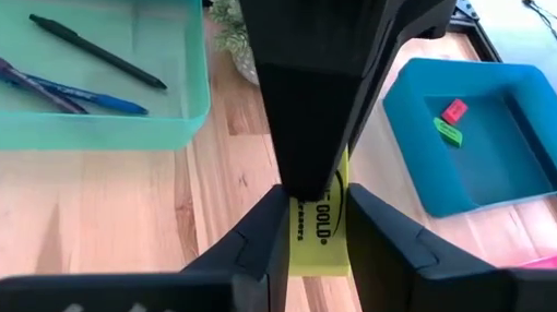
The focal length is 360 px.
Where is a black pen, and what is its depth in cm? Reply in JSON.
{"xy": [48, 24], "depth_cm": 34.2}
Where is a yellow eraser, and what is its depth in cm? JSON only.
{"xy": [318, 218], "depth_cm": 9.9}
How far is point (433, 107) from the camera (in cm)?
49.1
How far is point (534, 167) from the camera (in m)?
0.506
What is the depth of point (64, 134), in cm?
27.6
